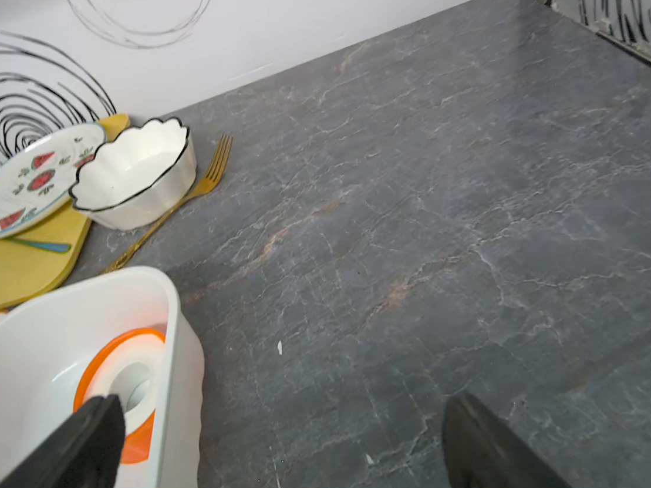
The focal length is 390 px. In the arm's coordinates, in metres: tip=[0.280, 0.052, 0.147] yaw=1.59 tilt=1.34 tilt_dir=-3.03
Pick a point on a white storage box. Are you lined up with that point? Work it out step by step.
White storage box: pixel (22, 389)
Spot straight below the gripper: below the image
Error right in the image ≈ -0.245 m
Error up in the image ≈ 0.090 m
Image right, in the arm's axes = (cos(yaw), sin(yaw)) = (cos(1.59), sin(1.59)) = (-0.019, 1.000)
Image up, in the arm's axes = (-sin(yaw), cos(yaw)) = (-1.000, -0.019)
Move = error right * image right + error up * image up = -0.245 * (-0.019, 1.000) + 0.090 * (-1.000, -0.019) = (-0.085, -0.247) m
Goal = tip + move = (0.280, 0.052) + (-0.085, -0.247) = (0.195, -0.195) m
Distance to move = sqrt((-0.085)^2 + (-0.247)^2) = 0.261 m
Lined up (within 0.02 m)? 0.261 >= 0.02, so no
